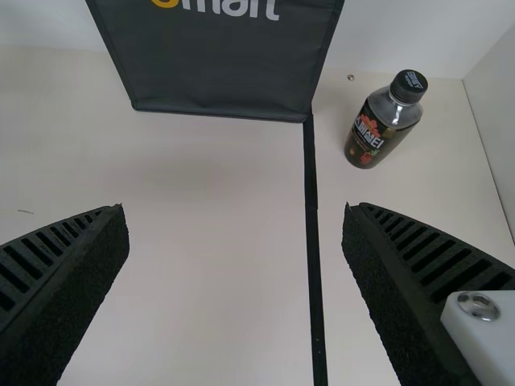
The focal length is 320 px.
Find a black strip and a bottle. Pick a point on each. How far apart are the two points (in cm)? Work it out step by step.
Black strip: at (310, 165), depth ≈ 50.3 cm
Bottle: at (390, 112), depth ≈ 39.5 cm
Difference across the image ≈ 10.2 cm
Depth difference = 50.3 - 39.5 = 10.8 cm
Total distance = √(difference across the image² + depth difference²) = √(10.2² + 10.8²) = 14.9 cm
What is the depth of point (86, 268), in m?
0.085
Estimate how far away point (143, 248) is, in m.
0.430
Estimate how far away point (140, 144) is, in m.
0.498
